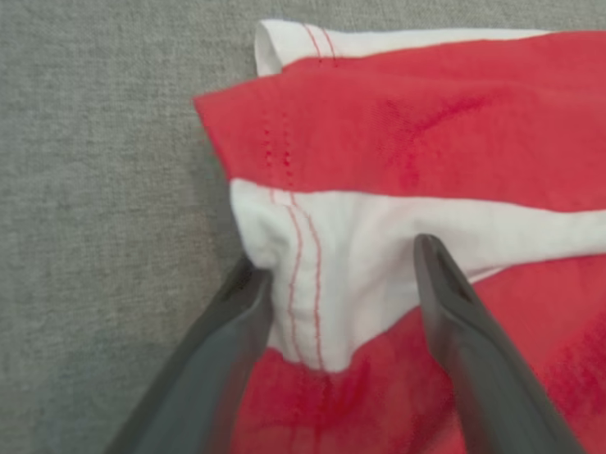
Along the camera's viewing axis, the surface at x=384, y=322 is 4.0 inches out.
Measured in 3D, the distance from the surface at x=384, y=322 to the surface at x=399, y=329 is 0.2 inches.
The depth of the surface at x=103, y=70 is 4.1 inches.
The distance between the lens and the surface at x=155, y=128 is 4.1 inches.
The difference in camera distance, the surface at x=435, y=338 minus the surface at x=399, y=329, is -0.8 inches.
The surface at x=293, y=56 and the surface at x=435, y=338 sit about 3.1 inches from each other.
